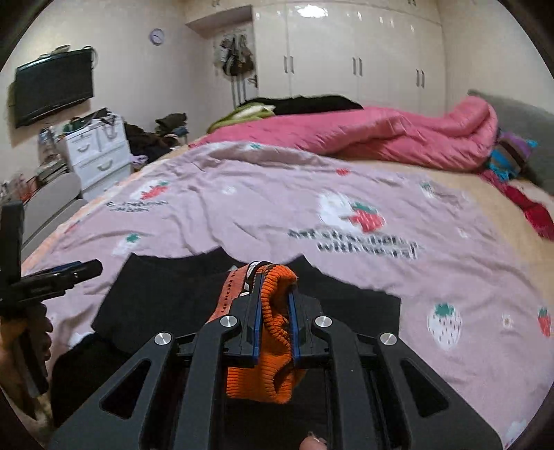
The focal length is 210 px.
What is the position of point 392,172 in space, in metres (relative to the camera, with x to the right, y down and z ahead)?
(0.392, -0.184, 0.619)

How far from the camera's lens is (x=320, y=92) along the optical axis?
2.081 m

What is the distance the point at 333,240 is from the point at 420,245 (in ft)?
0.556

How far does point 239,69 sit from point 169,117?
4.344ft

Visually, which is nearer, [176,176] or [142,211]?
[142,211]

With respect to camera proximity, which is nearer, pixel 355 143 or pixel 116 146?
pixel 355 143

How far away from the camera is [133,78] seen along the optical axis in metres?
1.409

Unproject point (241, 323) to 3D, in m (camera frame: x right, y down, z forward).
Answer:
(-0.013, 0.038, 0.077)

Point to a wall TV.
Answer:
(52, 87)

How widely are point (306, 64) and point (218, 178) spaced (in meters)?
2.242

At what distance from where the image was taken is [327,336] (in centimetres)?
6.8

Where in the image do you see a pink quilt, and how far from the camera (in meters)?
[364,135], 0.735 meters

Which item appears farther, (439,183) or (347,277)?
(439,183)

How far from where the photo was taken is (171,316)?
0.735 feet

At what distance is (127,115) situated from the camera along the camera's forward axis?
152.1 centimetres

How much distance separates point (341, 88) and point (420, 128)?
1658mm

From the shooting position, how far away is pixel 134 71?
1371mm

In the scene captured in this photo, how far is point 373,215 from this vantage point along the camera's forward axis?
0.418m

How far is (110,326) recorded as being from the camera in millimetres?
195
